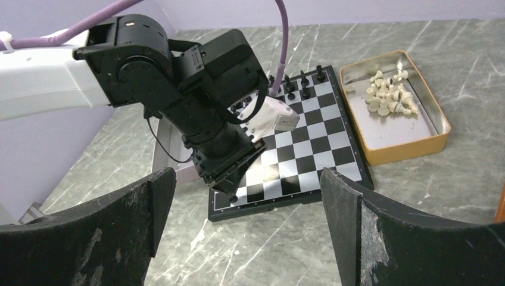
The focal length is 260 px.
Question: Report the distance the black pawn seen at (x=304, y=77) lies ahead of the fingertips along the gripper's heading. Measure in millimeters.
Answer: 362 mm ahead.

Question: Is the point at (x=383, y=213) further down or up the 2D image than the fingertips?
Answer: The point at (x=383, y=213) is further down in the 2D image.

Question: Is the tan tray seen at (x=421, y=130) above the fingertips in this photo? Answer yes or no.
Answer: Yes.

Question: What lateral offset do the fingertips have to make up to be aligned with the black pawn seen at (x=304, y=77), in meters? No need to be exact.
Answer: Roughly 0.10 m right.

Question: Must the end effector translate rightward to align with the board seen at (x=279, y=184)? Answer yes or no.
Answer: yes

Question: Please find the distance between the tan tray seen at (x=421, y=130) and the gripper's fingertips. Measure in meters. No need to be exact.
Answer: 0.38 m.

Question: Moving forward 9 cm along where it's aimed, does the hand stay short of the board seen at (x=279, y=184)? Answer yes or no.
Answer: yes

